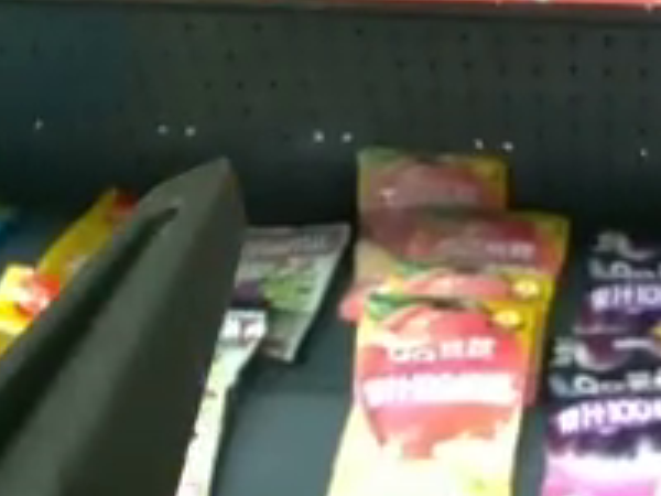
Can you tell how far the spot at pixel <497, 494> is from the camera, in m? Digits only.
0.637

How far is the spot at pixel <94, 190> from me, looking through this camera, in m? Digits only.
0.904

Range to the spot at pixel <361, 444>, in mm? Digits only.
683

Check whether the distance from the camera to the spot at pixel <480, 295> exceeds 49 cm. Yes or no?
yes

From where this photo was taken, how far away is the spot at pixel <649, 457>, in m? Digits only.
0.621

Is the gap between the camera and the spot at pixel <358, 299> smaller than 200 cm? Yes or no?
yes

